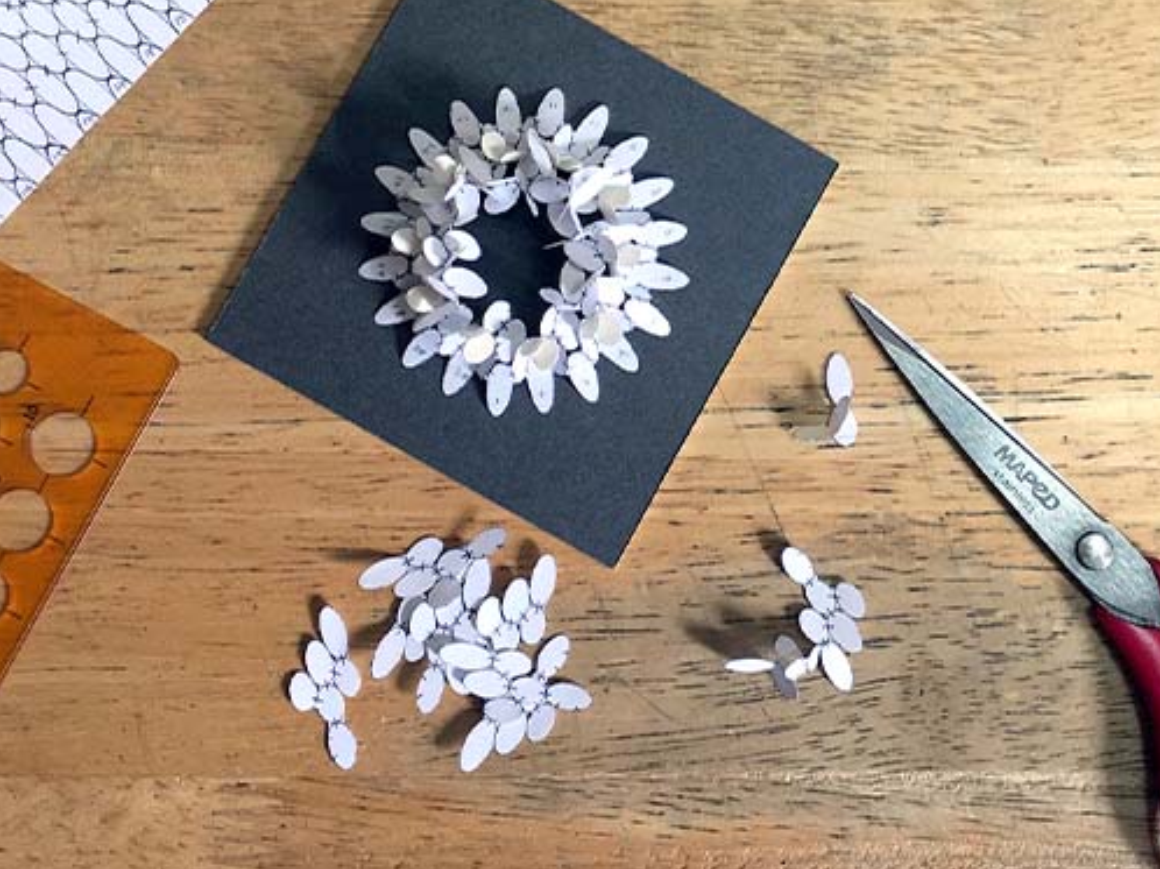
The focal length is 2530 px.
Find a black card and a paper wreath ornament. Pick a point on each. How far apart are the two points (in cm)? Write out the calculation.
Black card: at (341, 306), depth ~ 52.7 cm
Paper wreath ornament: at (578, 224), depth ~ 51.7 cm
Offset in the image plane ~ 5.3 cm
Depth offset = 52.7 - 51.7 = 1.0 cm
Straight-line distance = sqrt(offset in the image plane**2 + depth offset**2) = sqrt(5.3**2 + 1.0**2) = 5.4 cm
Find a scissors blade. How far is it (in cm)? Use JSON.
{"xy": [1028, 483], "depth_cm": 52.3}
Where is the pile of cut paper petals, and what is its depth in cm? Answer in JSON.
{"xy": [450, 648], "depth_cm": 51.3}
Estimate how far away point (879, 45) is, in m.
0.540
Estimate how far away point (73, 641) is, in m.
0.518
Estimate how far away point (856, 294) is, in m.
0.533
